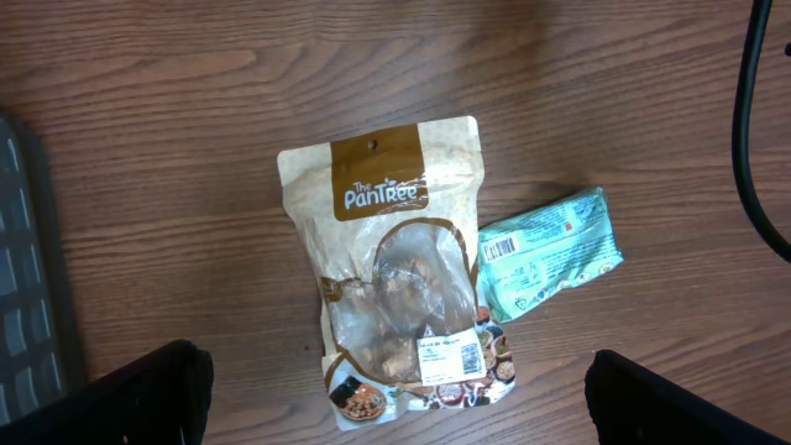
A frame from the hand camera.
I need to move sideways to line up with the packet at pixel (380, 187), and the move is 0.5 inches to the left.
The axial distance from the jaws to the packet at pixel (380, 187) is 7.9 inches.
